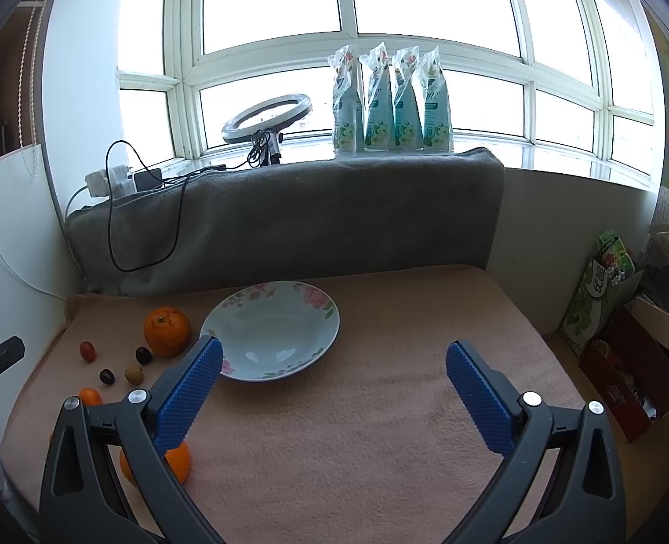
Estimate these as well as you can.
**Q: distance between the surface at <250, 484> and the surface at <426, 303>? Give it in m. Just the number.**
0.31

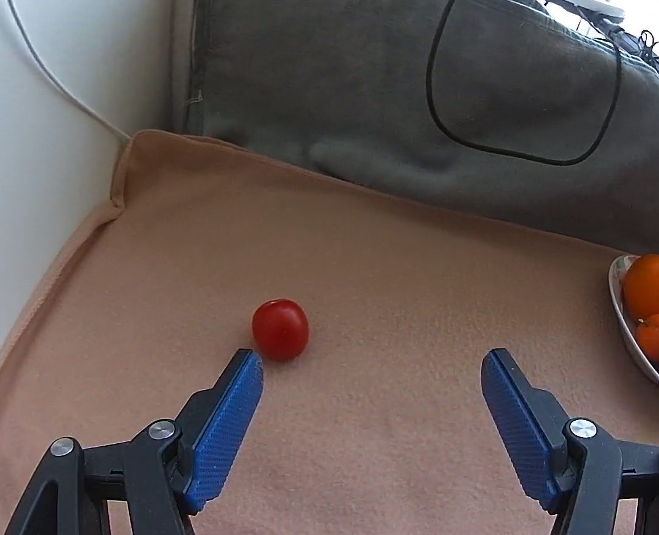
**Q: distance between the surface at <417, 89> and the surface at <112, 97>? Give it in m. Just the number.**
0.22

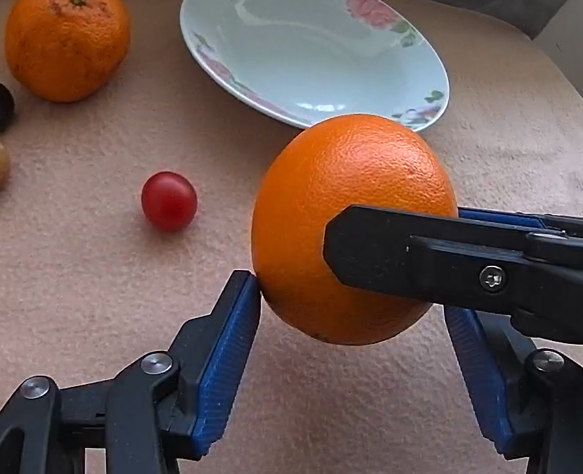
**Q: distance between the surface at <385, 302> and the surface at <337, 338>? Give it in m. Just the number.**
0.02

